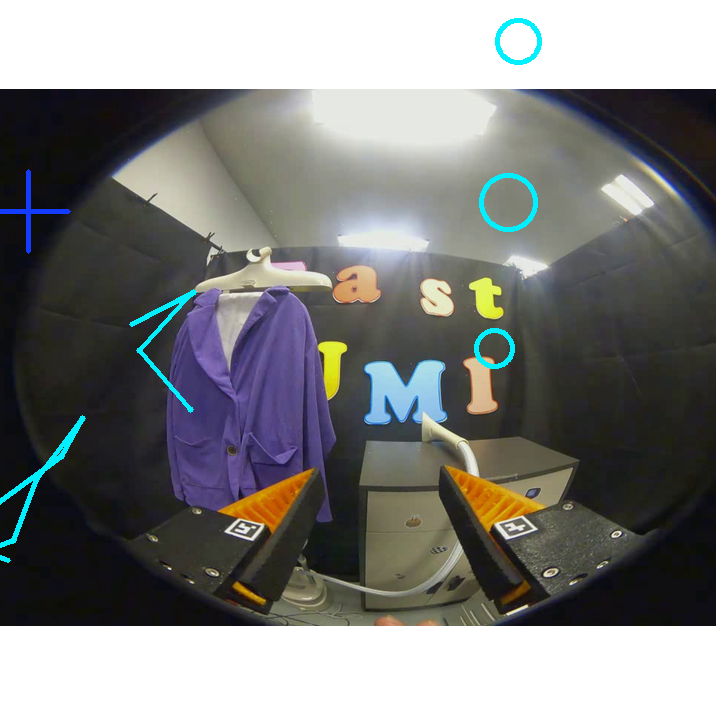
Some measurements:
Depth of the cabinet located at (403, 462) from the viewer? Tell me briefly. About 0.508 m.
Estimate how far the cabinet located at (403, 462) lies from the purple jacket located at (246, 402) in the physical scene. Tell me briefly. Approximately 0.372 m.
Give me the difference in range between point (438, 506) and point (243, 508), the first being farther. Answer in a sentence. That's about 0.278 m.
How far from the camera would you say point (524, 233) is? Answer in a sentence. I'd say 2.184 m.
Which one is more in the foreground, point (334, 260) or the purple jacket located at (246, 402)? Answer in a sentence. I'd say the purple jacket located at (246, 402).
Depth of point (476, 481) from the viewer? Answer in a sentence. It's about 0.105 m away.
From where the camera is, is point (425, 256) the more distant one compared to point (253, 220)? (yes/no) No.
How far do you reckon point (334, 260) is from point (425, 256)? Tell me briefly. Best guess: 0.484 m.
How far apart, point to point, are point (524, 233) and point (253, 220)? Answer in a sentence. It comes to 3.378 m.
